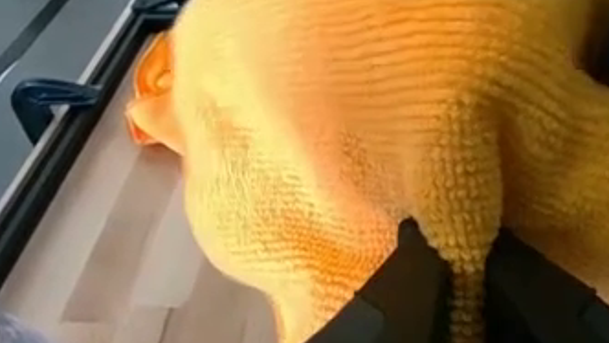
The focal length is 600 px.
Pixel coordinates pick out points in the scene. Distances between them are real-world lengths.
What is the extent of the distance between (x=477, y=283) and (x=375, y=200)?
0.026 metres

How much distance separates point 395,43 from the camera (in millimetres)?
95

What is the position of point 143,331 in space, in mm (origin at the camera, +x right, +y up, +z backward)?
(-107, -109, -435)

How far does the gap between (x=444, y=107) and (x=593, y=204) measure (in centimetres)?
3.3

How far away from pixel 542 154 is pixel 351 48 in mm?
37

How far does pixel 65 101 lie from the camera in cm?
57.7

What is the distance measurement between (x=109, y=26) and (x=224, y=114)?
2.316 meters

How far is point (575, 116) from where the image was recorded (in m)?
0.090

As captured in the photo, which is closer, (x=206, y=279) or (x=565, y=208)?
(x=565, y=208)

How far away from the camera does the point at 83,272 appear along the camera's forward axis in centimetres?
47.5

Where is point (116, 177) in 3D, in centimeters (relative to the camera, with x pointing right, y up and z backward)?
(-15.6, -0.4, -53.7)

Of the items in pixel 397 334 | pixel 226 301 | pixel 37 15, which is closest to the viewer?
pixel 397 334

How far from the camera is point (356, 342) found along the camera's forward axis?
6.4 cm

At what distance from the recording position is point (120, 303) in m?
0.452

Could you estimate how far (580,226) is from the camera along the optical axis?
0.319 ft

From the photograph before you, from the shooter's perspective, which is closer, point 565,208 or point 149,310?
point 565,208

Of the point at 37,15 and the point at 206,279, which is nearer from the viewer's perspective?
the point at 206,279

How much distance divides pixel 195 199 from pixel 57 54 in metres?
2.252

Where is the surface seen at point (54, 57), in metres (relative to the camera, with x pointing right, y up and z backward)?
(-0.846, 0.394, -2.184)

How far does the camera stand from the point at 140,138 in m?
0.553

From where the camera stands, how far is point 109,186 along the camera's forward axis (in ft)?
1.743

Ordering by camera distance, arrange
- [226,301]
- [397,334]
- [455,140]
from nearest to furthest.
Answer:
[397,334] < [455,140] < [226,301]

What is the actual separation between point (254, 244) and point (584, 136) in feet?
0.234
